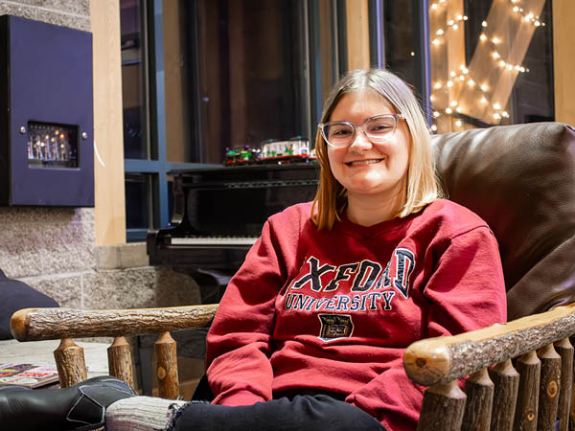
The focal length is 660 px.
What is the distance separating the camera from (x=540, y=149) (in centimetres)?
156

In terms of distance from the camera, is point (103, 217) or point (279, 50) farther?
point (279, 50)

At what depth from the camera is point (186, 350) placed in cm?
368

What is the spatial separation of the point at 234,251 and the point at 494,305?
7.07 ft

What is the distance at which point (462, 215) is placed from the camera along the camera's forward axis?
140 cm

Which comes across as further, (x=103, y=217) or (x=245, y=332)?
(x=103, y=217)

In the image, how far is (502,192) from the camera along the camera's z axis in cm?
158

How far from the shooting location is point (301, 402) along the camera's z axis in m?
1.04

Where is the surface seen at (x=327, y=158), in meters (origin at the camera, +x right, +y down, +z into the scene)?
(0.10, -0.14, 1.62)

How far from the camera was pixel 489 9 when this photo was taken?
4.20 metres

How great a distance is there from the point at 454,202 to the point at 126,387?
34.9 inches

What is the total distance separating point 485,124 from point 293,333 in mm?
3166

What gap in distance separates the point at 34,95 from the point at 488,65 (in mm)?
2743

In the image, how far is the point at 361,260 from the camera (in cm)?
145

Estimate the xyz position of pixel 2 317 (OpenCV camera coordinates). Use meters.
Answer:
(-1.08, 0.39, 2.48)

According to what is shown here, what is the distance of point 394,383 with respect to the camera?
1.20 metres

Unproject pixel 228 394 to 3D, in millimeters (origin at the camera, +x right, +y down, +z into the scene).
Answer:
(-118, 357, 1310)

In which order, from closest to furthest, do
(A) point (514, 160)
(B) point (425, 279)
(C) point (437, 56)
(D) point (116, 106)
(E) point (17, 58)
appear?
1. (B) point (425, 279)
2. (A) point (514, 160)
3. (E) point (17, 58)
4. (D) point (116, 106)
5. (C) point (437, 56)

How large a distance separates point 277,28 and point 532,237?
381 centimetres

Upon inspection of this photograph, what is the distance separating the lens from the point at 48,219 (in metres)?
3.31

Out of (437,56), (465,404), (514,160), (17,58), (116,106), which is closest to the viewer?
(465,404)

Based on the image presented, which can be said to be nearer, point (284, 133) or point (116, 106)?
point (116, 106)

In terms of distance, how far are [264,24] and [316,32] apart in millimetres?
409
